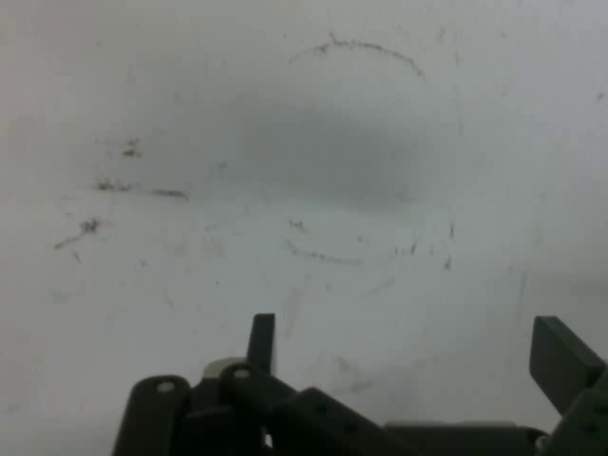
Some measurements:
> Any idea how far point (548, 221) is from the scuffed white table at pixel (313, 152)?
11.6 centimetres.
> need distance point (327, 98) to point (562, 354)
16.5 centimetres.
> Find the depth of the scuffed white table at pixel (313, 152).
27.6 centimetres.
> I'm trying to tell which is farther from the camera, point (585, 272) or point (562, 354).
Point (585, 272).
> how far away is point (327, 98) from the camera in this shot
27.2 centimetres.
